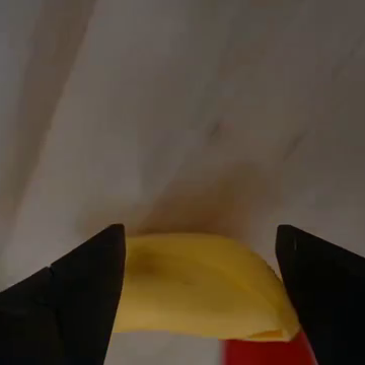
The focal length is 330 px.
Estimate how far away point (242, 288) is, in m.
0.10
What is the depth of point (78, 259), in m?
0.08
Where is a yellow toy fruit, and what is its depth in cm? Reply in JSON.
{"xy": [200, 289], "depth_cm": 10.7}
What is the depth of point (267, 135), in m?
0.11
